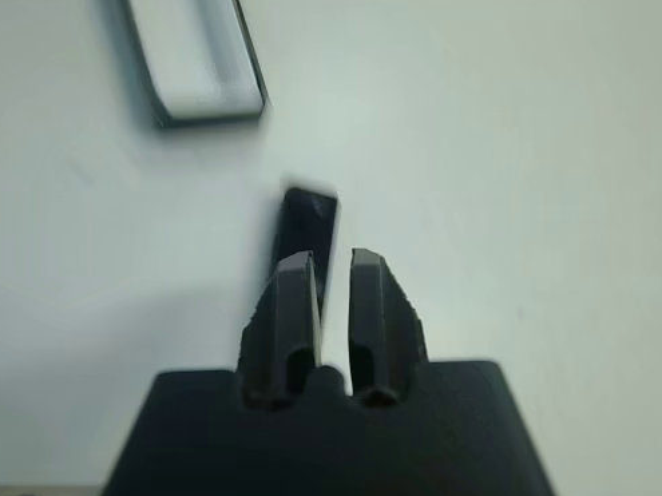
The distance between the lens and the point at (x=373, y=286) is 3.6in.
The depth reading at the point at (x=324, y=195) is 7.2in.
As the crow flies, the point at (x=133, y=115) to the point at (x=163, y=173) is 1.1in.
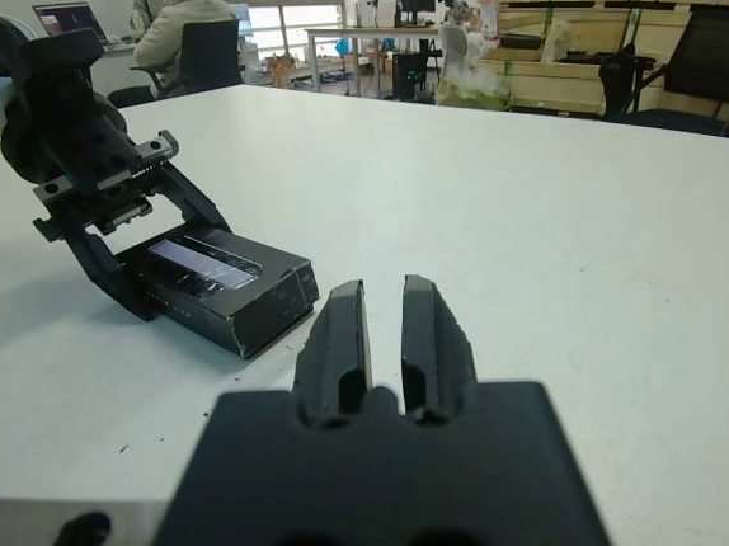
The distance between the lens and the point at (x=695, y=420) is 5.2in.
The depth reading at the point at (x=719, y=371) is 6.0in.
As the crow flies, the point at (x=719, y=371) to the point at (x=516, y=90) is 101.1in.
